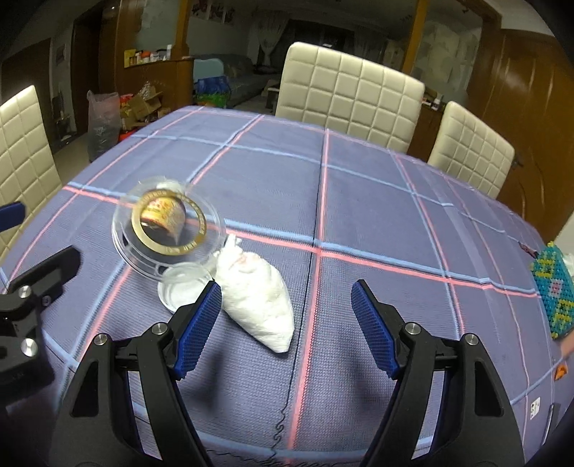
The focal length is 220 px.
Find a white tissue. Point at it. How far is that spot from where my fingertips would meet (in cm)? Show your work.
Where the fingertips would meet: pixel (288, 291), depth ≈ 12.9 cm
White tissue: pixel (254, 289), depth ≈ 12.8 cm
Ahead = object depth - fingertip depth = 12.8 - 12.9 = -0.1 cm
Right of the fingertips ≈ -2.0 cm
Down from the fingertips ≈ -0.1 cm
Distance = sqrt(ahead^2 + right^2 + down^2) = sqrt((-0.1)^2 + (-2.0)^2 + (-0.1)^2) = 2.0 cm
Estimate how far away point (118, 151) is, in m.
0.271
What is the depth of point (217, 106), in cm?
218.2
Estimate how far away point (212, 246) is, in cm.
14.6
